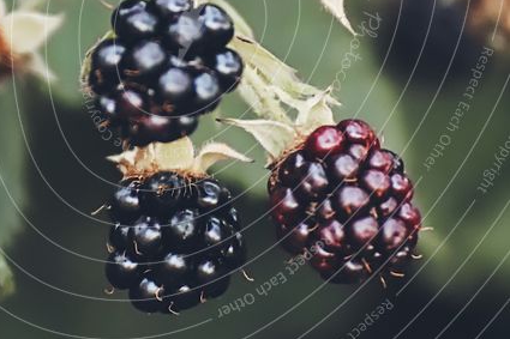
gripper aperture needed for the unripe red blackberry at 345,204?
1.7 cm
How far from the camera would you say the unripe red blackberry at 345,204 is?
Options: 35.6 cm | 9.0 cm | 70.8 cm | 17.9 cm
17.9 cm
